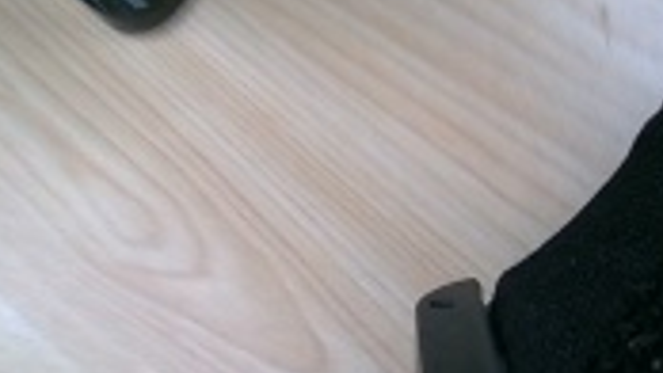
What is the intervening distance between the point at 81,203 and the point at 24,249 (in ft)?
0.06

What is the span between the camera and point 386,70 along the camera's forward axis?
0.20 metres

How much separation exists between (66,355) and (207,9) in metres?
0.09

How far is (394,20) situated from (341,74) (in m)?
0.02

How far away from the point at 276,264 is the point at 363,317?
0.02 metres

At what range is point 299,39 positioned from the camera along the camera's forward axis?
20.3 centimetres

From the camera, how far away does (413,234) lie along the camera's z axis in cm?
18.5

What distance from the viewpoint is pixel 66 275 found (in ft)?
0.66

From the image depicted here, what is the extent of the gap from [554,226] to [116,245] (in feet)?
0.33

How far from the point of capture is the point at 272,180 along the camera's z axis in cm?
19.6

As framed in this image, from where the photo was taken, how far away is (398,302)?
0.18m

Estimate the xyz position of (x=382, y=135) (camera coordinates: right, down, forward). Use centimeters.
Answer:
(1.2, -1.1, 19.2)

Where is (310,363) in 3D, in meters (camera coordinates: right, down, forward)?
(-0.004, 0.040, 0.184)

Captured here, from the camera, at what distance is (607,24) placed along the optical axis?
0.19 metres

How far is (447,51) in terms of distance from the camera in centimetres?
19.4

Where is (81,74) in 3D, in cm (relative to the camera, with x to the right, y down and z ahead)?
(-6.0, -2.7, 21.4)

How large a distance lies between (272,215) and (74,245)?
4.9 centimetres

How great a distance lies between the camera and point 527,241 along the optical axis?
0.18m
